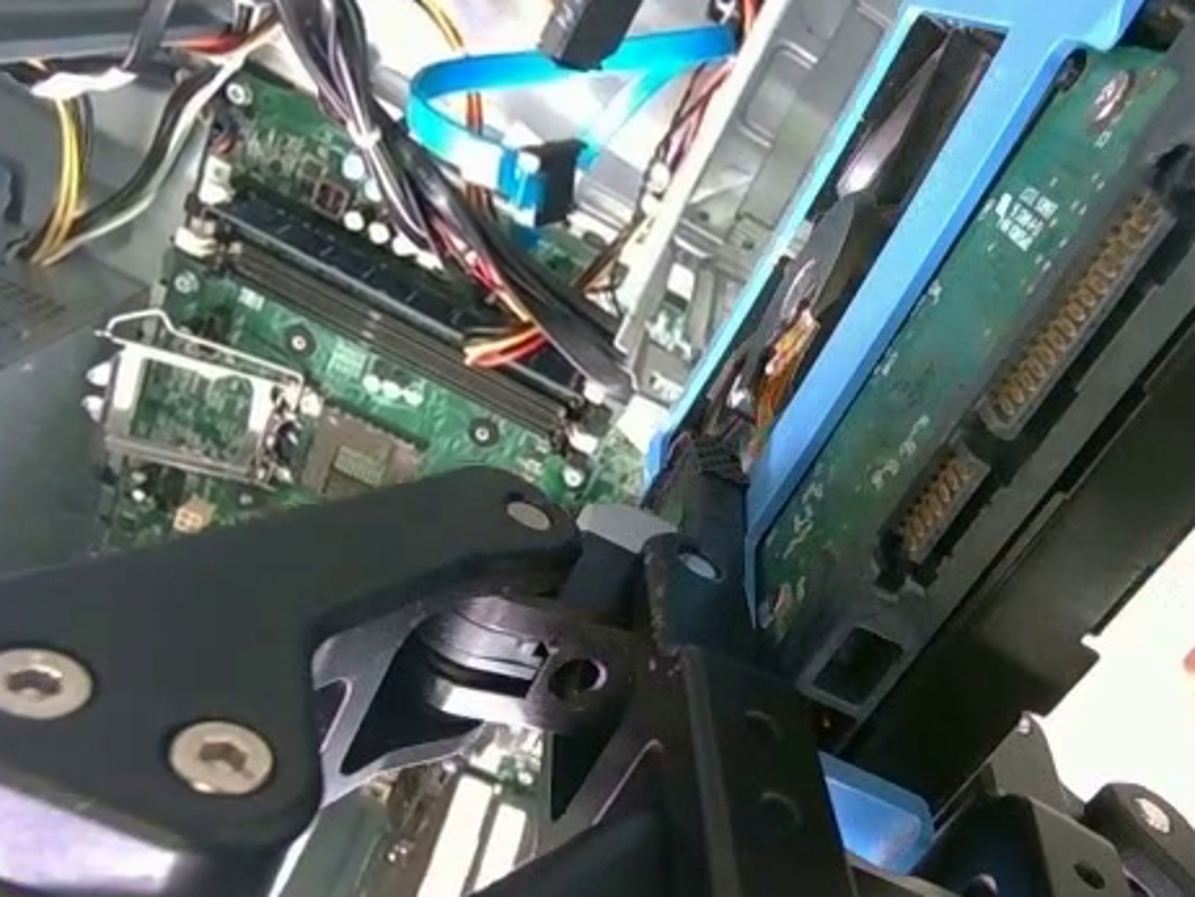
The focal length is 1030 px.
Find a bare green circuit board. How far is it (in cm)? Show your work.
Pixel: (1061, 169)
Endpoints: (766, 629), (1141, 53)
Apparent size = √((1141 - 766)² + (629 - 53)²) = 687 px
Physical size ≈ 7.1 cm
Distance = focal length · physical size / apparent size = 1030 · 7.1 / 687 = 10.6 cm
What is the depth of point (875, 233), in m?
0.15
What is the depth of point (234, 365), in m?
0.38
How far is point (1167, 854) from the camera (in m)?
0.11
